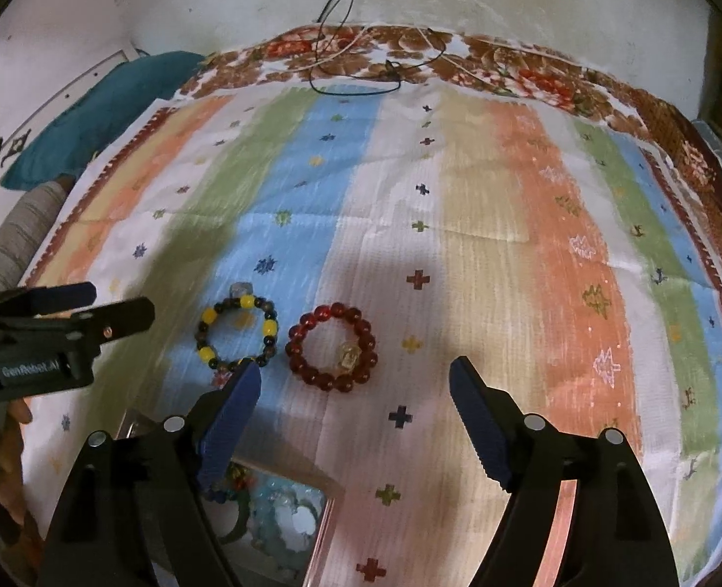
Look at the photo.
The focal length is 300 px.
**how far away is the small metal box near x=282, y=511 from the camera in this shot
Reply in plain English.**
Its depth is about 158 mm.

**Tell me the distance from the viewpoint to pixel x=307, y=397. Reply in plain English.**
I'd say 209 mm.

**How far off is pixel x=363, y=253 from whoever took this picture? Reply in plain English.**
Pixel x=363, y=253 sits about 271 mm away.

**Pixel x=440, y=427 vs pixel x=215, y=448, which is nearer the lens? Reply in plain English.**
Pixel x=215, y=448 is closest.

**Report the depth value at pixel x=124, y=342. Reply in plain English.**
Approximately 230 mm.

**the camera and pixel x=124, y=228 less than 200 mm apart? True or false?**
False

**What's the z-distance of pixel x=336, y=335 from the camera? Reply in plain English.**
Close to 231 mm.

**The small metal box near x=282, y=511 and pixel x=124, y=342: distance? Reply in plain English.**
About 219 mm.

